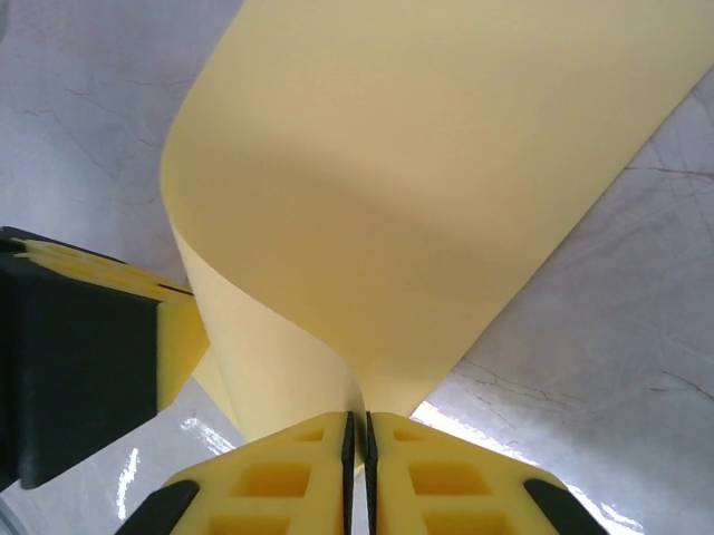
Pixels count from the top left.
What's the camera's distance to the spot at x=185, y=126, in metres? 0.168
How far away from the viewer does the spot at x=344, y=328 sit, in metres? 0.141
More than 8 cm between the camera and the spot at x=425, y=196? yes
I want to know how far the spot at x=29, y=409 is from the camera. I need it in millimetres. 108
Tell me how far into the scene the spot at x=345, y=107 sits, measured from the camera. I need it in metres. 0.134
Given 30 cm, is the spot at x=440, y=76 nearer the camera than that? yes
